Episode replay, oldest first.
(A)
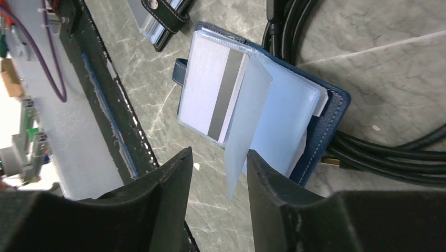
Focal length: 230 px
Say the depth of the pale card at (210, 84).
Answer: 20.5cm
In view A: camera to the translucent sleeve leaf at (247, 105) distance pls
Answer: 16.0cm
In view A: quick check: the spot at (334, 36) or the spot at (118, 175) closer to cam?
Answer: The spot at (334, 36)
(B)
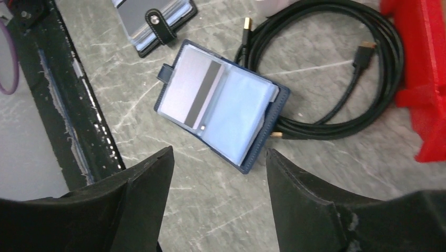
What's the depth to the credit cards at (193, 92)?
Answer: 28.0cm
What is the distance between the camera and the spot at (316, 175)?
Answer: 24.8cm
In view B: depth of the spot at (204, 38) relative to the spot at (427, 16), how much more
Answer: 14.1cm
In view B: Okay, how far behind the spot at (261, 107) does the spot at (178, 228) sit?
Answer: 7.5cm
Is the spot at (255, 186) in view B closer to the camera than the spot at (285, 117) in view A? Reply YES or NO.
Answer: NO
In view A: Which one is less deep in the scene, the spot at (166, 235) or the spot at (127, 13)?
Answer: The spot at (166, 235)
